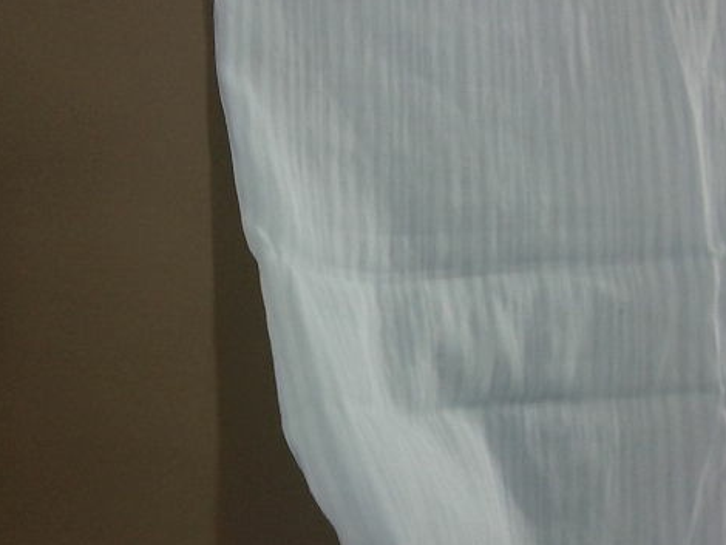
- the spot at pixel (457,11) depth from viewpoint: 0.233m
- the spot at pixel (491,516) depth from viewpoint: 0.206m
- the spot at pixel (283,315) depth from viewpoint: 0.213m
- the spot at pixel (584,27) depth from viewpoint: 0.234m
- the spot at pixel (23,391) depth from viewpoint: 0.212m
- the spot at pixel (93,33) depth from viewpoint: 0.227m
